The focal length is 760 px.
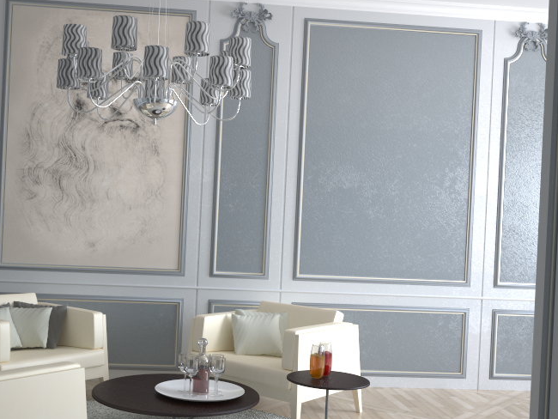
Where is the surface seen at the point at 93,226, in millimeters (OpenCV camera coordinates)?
(-1276, 115, 5144)

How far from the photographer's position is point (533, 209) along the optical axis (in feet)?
18.6

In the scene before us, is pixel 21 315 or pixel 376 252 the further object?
pixel 376 252

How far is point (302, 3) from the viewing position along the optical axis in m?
5.38

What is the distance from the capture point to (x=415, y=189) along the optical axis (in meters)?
5.53

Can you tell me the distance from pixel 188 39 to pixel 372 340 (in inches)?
112

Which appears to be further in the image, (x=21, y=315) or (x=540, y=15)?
(x=540, y=15)

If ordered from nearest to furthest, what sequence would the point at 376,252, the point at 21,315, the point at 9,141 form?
the point at 21,315 < the point at 9,141 < the point at 376,252

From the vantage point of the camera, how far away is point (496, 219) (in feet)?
18.5

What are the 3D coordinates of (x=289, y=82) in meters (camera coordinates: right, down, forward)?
(0.07, -0.89, 5.38)

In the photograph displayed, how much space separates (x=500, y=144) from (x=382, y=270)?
125 centimetres

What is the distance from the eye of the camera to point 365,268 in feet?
17.9

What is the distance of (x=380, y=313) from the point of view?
549 cm

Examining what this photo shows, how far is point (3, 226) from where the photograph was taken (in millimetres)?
5044

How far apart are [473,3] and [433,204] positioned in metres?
1.44

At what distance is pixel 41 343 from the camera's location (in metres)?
4.44

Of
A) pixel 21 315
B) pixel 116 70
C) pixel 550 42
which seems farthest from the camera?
pixel 21 315

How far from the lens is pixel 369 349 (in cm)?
548

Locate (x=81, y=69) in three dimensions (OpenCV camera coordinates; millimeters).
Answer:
(-914, -645, 3463)

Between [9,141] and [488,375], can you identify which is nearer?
[9,141]

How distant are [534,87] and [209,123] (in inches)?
93.3

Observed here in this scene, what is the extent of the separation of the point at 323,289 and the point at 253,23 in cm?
193

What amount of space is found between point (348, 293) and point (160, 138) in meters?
1.72
